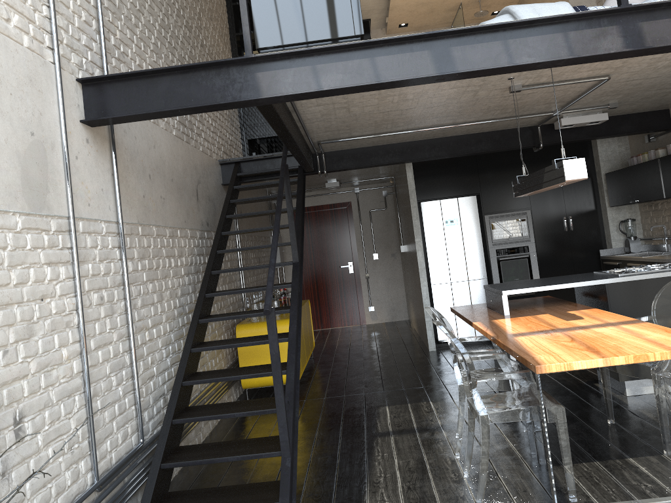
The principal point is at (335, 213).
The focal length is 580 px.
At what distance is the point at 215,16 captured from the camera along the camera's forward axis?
23.6 ft

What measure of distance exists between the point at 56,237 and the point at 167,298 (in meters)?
1.53

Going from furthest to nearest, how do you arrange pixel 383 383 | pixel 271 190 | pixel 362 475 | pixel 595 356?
pixel 271 190 > pixel 383 383 > pixel 362 475 > pixel 595 356

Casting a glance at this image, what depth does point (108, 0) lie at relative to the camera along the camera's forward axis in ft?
12.4

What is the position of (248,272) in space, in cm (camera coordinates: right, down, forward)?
(-109, 74, 725)

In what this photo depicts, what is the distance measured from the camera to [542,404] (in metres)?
2.85

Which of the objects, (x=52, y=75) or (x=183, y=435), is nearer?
(x=52, y=75)

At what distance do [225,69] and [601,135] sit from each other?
4.64 m

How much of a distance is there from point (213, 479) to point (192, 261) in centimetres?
180

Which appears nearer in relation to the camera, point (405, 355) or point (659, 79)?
point (659, 79)

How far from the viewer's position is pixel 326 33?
10.5 ft

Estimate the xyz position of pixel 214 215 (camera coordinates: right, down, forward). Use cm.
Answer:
(-123, 2, 588)

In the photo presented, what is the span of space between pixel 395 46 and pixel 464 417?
231cm

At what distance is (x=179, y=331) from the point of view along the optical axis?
4.38 metres

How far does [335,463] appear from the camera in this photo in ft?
12.6

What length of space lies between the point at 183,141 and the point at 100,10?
1675 millimetres

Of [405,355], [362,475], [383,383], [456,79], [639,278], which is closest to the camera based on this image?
[456,79]

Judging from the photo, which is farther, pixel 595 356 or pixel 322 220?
pixel 322 220

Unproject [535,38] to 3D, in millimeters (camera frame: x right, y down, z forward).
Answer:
(1081, -945, 3132)

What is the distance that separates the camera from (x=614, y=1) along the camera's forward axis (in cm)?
481

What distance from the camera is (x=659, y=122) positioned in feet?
20.5

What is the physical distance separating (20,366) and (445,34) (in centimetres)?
258

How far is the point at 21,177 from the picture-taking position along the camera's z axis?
8.29 ft
